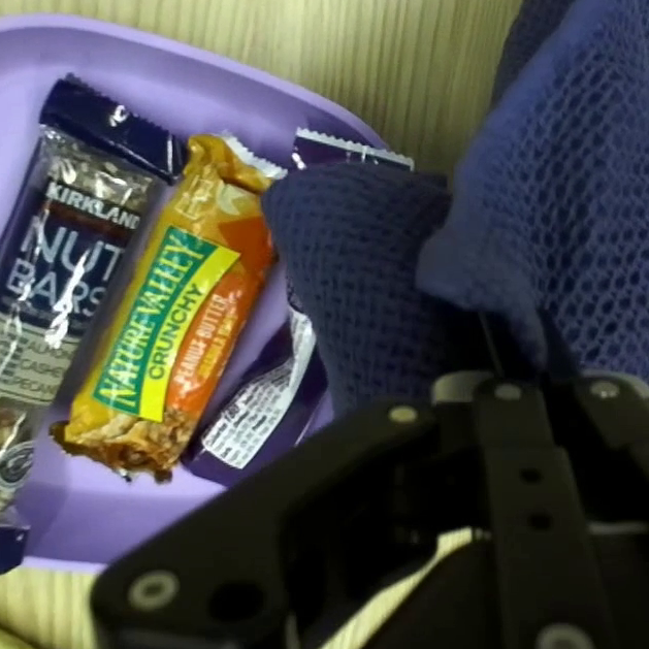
in the frame, does the cloth at <643, 149> sit left or right of the orange-gold packet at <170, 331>?
A: left
B: right
Answer: B
Does the cloth at <643, 149> need to move down or up in the image so that it reaches the orange-gold packet?
A: up
B: down
Answer: B
Is the width of the orange-gold packet too great for fingers that open to 0.86 inches?
A: No
B: Yes
Answer: B
